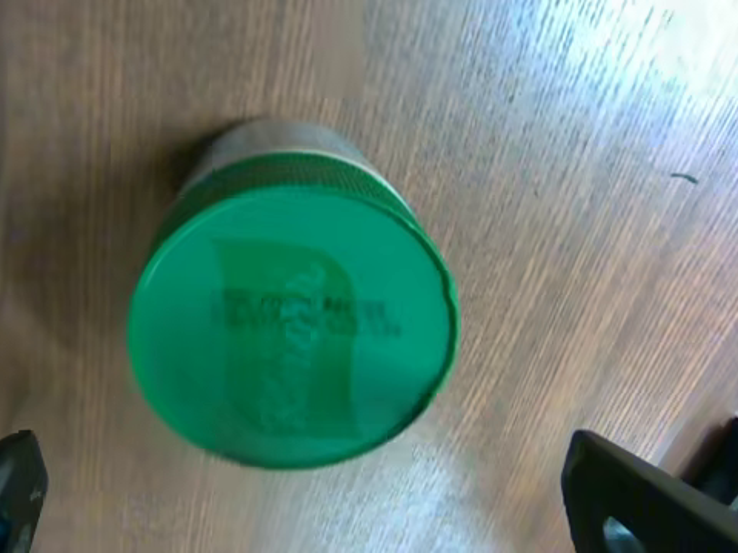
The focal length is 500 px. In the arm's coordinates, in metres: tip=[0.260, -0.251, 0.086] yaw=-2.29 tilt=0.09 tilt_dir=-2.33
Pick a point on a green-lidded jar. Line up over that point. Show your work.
Green-lidded jar: pixel (291, 329)
Spot straight below the gripper: (303, 414)
Offset right in the picture ≈ -0.002 m
Offset up in the picture ≈ 0.021 m
Picture right, in the arm's axes = (cos(yaw), sin(yaw)) = (cos(-2.29), sin(-2.29)) = (-0.659, -0.752)
Picture up, in the arm's axes = (-sin(yaw), cos(yaw)) = (0.752, -0.659)
Move = offset right * picture right + offset up * picture up = -0.002 * (-0.659, -0.752) + 0.021 * (0.752, -0.659) = (0.017, -0.012) m
New position = tip + move = (0.260, -0.251) + (0.017, -0.012) = (0.277, -0.263) m
Length of the move = sqrt(0.017^2 + (-0.012)^2) = 0.021 m
Lined up before the move (within 0.02 m)? 0.021 >= 0.02, so no
